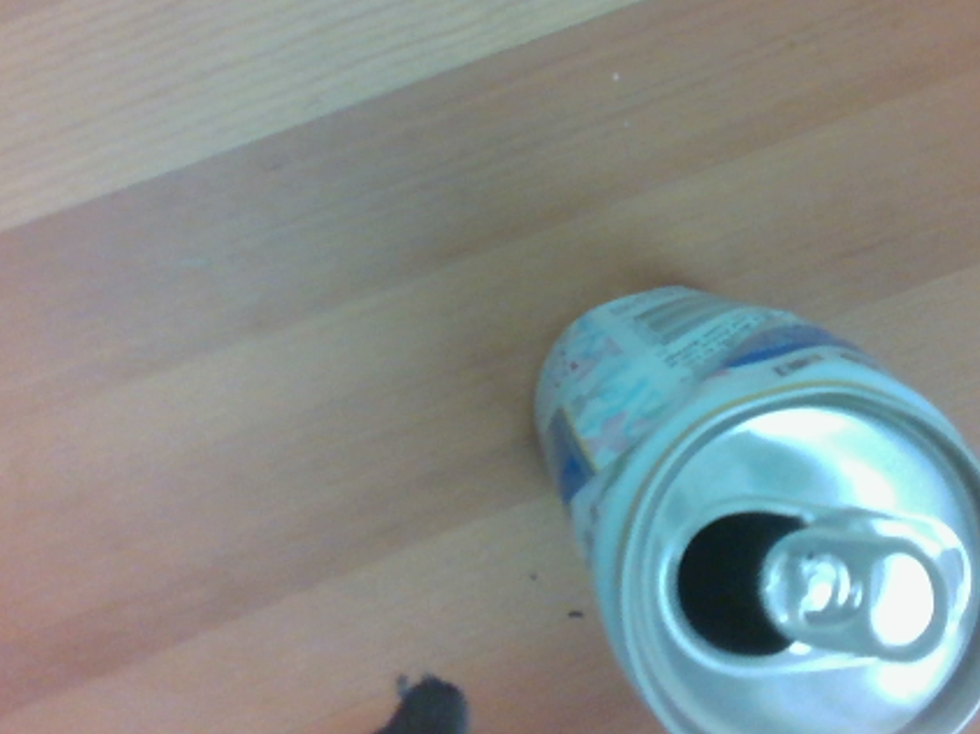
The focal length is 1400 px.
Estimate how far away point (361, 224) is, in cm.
32.8
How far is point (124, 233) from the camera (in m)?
0.324
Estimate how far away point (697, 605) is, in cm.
18.6
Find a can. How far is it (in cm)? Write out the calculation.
Position in the image: (795, 537)
Opposite edges: (595, 592), (974, 459)
Span in pixels = √((974 − 595)² + (592 − 459)²) = 402 px
True span ≈ 5.7 cm
Distance = focal length × true span / span in pixels = 1400 × 5.7 / 402 = 19.9 cm
